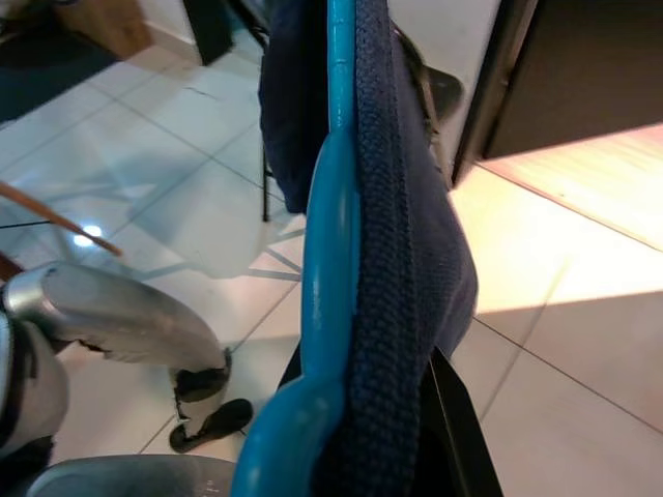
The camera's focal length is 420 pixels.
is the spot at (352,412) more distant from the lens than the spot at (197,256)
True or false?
false
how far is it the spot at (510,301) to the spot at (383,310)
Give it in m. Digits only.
1.094
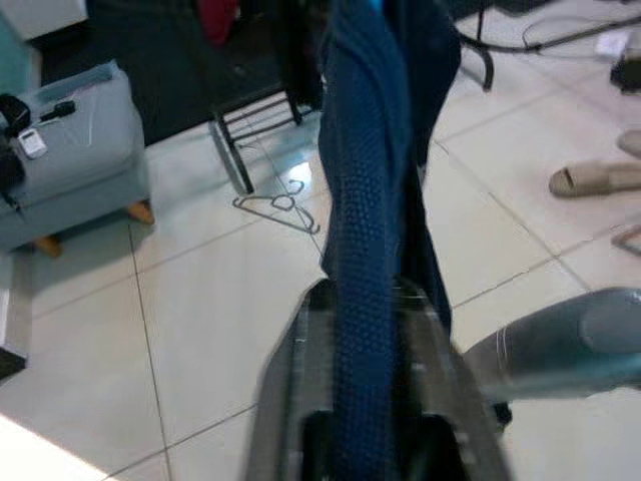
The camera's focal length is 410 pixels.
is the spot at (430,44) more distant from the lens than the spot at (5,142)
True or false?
false
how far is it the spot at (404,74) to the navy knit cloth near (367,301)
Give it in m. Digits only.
0.058
